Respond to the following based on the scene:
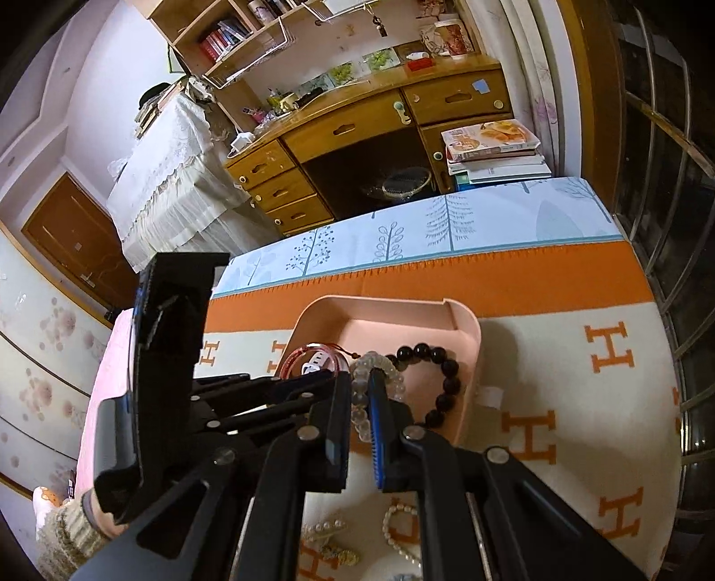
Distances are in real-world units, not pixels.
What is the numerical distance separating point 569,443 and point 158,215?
1.85 meters

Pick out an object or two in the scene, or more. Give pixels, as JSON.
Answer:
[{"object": "black bead bracelet", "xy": [447, 371]}, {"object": "clear bead bracelet", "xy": [360, 397]}, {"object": "pink tray", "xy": [464, 322]}]

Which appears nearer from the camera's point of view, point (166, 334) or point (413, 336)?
point (166, 334)

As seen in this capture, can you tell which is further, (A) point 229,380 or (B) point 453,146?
(B) point 453,146

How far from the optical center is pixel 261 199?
1.18m

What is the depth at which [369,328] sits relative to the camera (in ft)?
0.93

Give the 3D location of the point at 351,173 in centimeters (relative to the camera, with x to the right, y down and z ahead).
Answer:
(-3.4, -68.0, 126.3)

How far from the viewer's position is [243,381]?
176mm

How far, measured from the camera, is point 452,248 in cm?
29.4

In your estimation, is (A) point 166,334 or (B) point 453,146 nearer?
(A) point 166,334

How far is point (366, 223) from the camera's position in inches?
15.34

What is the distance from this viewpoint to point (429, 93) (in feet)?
2.13

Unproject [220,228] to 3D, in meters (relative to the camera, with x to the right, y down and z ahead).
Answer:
(-0.711, -0.412, 1.243)

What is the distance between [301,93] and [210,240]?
3.144 ft

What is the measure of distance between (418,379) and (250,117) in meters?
1.51

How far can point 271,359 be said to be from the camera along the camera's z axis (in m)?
0.33

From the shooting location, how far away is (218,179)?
1.11 m

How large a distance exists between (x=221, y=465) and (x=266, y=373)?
27.1 cm
